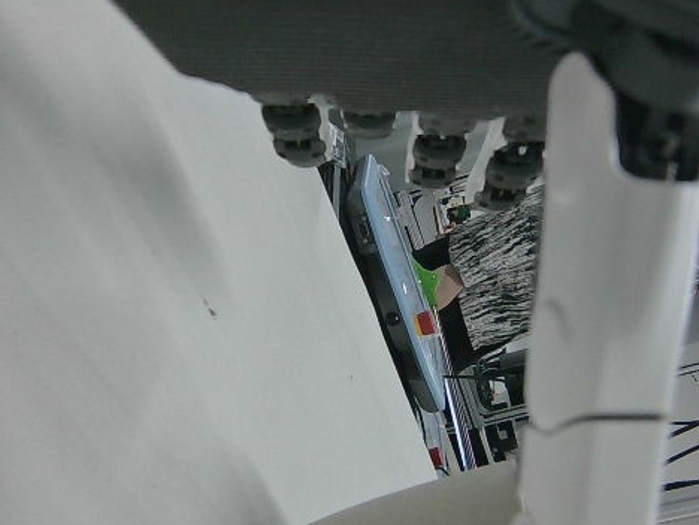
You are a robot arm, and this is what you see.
depth to the spot at pixel <453, 156>	179 mm
the spot at pixel <223, 290> camera depth	313 mm
the spot at pixel <414, 163> z distance from camera	188 mm
depth to the spot at pixel <82, 376>	196 mm
closer: the spot at pixel <165, 310> or the spot at pixel <545, 271>	the spot at pixel <545, 271>
camera-to-spot at pixel <321, 153> distance	179 mm
estimated 3D distance, the spot at pixel <545, 271> to the spot at pixel <165, 310>	189 mm
